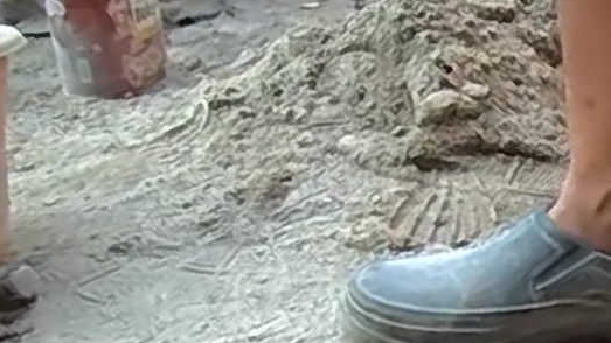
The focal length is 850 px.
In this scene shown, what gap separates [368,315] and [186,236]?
0.264 m

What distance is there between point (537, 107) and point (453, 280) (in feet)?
1.174

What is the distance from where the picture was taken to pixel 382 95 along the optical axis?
34.48 inches

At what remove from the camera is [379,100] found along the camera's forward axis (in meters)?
0.875

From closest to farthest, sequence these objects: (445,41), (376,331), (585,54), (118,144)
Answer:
(585,54), (376,331), (445,41), (118,144)

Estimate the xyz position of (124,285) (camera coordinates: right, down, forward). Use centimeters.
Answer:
(-15.0, 9.5, 71.1)

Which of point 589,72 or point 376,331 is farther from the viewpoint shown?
point 376,331

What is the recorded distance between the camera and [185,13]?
1.636 metres

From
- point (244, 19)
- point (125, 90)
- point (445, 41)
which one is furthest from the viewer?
point (244, 19)

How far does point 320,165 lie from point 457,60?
173 mm

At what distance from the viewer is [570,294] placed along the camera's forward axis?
0.539 meters

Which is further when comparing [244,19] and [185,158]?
[244,19]

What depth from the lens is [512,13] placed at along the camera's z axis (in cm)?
92.9

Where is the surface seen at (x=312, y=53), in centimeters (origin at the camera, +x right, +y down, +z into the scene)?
(0.8, -13.2, 95.4)

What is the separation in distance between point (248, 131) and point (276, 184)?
0.382ft

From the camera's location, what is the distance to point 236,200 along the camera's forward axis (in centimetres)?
80.3

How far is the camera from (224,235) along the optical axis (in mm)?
769

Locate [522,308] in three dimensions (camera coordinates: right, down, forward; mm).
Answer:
(140, 89, 543)

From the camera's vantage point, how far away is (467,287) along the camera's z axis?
21.83 inches

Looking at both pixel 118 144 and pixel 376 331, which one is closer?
pixel 376 331

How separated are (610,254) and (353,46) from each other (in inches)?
18.17

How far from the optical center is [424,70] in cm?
84.4

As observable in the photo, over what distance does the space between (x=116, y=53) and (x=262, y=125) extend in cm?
35.1
